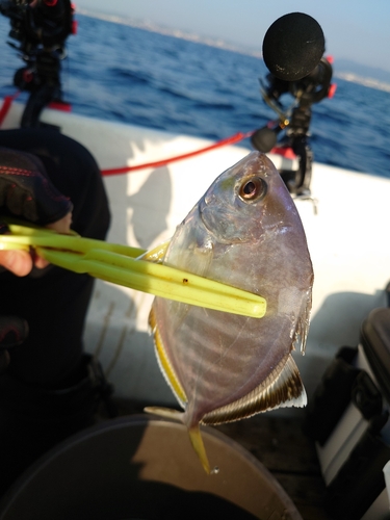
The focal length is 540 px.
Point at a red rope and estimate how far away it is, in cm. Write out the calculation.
Position in the image: (179, 157)
Opposite edges: (102, 174), (252, 133)
Span in pixels = √((252 − 102)² + (174 − 133)²) = 156 px
Real span ≈ 21.0 cm
Depth = focal length × real span / span in pixels = 540 × 21.0 / 156 = 72.7 cm
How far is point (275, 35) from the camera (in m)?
0.30
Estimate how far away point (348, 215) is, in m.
0.76
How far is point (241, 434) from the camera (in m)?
0.79
